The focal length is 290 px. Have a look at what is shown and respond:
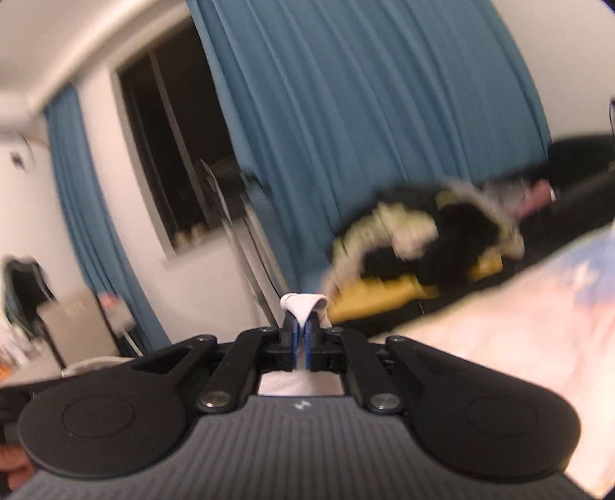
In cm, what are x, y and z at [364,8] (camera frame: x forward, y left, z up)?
(104.3, -31.9, 121.4)

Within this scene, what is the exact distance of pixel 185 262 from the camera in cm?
158.1

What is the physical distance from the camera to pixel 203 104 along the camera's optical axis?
1.44 metres

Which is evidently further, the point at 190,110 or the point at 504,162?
the point at 190,110

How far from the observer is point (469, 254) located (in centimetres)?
79.5

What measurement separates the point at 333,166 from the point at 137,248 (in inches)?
50.50

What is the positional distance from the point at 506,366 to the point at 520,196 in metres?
1.13

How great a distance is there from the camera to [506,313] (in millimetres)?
338

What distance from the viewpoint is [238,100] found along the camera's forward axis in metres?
1.24

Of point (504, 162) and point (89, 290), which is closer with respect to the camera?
point (89, 290)

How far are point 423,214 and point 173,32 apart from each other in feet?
5.93

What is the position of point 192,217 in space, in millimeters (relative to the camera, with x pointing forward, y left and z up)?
(1644, 658, 186)

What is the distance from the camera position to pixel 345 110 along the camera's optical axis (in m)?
1.23

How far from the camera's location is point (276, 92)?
123.8 cm

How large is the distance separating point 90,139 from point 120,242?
2.524ft

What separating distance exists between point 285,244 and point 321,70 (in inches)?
33.79

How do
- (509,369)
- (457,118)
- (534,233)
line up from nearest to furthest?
(509,369) < (534,233) < (457,118)

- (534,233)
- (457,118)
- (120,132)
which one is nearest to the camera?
(534,233)

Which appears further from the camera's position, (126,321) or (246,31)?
(126,321)

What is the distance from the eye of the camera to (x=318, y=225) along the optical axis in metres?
1.38

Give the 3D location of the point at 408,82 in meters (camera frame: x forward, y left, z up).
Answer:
(1.132, -0.510, 0.790)

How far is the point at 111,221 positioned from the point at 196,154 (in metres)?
0.73

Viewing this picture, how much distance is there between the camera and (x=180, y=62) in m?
1.38
